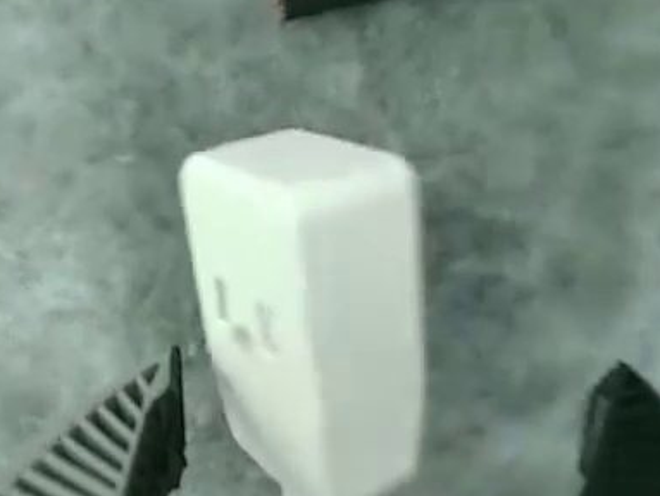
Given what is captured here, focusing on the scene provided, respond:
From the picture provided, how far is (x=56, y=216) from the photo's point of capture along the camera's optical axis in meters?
0.110

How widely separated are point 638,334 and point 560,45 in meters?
0.048

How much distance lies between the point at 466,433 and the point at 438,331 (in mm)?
20

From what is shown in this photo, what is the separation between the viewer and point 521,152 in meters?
0.117

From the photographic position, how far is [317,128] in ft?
0.364

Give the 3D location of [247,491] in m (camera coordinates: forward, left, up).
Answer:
(0.132, 0.014, -0.041)

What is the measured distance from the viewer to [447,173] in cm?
11.6

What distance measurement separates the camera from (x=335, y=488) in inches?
3.94

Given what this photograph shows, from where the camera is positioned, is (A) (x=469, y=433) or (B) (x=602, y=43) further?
(A) (x=469, y=433)

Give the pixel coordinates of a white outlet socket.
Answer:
(311, 312)

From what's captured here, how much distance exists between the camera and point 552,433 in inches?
5.35

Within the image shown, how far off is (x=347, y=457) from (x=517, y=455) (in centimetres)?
4.8

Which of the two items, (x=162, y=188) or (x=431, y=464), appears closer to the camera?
(x=162, y=188)

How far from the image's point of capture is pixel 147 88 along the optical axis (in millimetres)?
105

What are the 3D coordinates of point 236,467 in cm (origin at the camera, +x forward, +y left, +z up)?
(13.0, 1.5, -3.6)

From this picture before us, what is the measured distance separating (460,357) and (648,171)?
0.129 ft

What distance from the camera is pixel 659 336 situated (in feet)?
0.429
